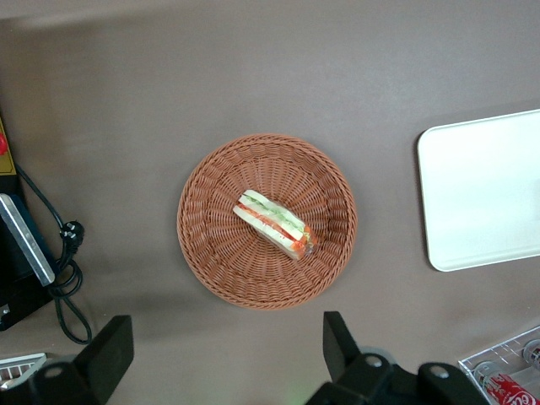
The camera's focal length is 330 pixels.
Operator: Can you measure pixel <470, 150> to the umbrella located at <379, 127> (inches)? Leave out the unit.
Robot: no umbrella in view
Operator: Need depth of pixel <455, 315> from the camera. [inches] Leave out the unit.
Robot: 24.7
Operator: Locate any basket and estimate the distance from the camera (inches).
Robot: <211, 253>, 22.7 inches
